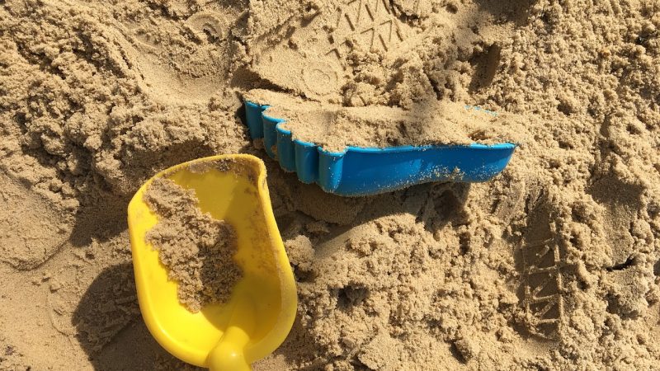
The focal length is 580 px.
Taking depth into account, the surface at (9, 282) and the blue plastic mold at (376, 161) are two hundred fifty-six millimetres apart.
The distance between the lens and the blue plastic mold is three hundred forty-nine millimetres.
From the look of it, the surface at (106, 162) is three hundred sixty-eight millimetres from the camera.
